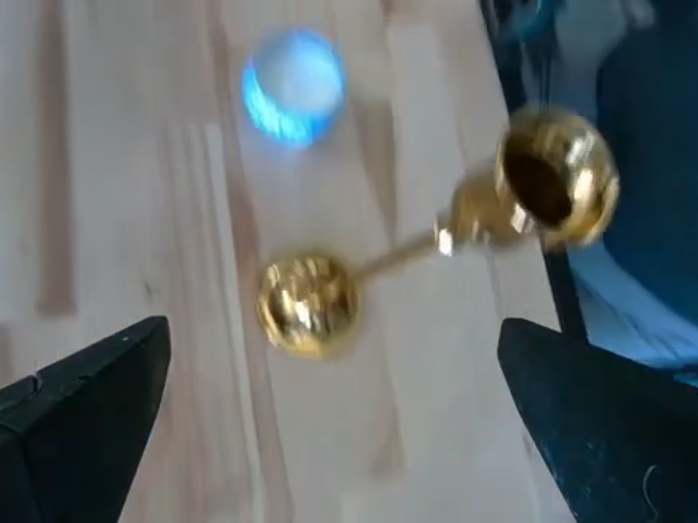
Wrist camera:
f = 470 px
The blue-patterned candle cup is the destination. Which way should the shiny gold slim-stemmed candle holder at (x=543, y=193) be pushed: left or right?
left
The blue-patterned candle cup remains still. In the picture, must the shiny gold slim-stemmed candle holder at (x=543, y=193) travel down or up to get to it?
up
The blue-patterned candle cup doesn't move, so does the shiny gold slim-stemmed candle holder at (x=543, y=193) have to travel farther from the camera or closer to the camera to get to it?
farther
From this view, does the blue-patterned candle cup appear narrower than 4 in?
yes
